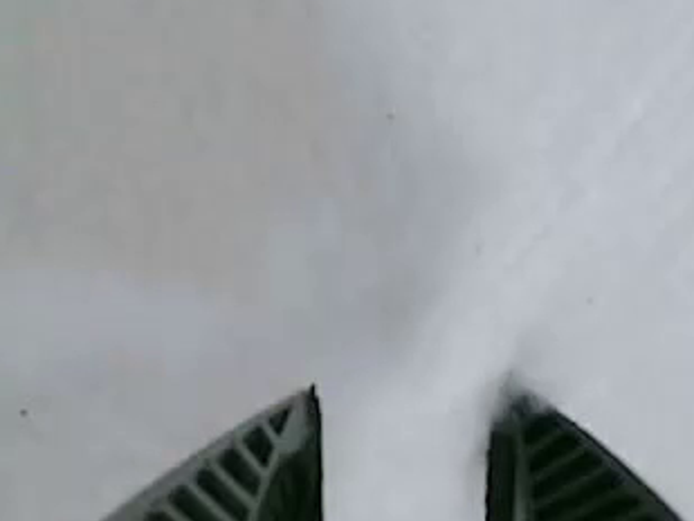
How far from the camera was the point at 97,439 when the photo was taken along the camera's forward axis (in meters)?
0.145

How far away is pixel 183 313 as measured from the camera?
145 mm

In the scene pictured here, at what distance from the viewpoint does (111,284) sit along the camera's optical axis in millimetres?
144

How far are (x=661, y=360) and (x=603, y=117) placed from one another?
0.037m

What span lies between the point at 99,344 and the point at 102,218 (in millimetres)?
18

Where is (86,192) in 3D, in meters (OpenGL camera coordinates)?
(-0.036, 0.010, -0.143)

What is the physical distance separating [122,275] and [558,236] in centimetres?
6.3

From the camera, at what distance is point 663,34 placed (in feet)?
0.483

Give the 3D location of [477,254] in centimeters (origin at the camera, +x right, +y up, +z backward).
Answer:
(1.9, 0.1, -14.7)

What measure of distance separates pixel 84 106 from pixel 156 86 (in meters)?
0.010

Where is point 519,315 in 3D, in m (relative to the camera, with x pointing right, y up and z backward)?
(0.025, -0.008, -0.148)

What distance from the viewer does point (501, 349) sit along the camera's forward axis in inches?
5.84

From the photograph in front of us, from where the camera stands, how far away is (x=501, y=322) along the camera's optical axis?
0.486 ft

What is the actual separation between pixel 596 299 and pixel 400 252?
0.030 meters

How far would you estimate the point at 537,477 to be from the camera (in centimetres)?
11.7

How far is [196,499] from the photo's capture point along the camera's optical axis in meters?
0.108

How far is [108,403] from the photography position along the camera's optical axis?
5.69 inches

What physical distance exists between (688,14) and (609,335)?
0.160 feet
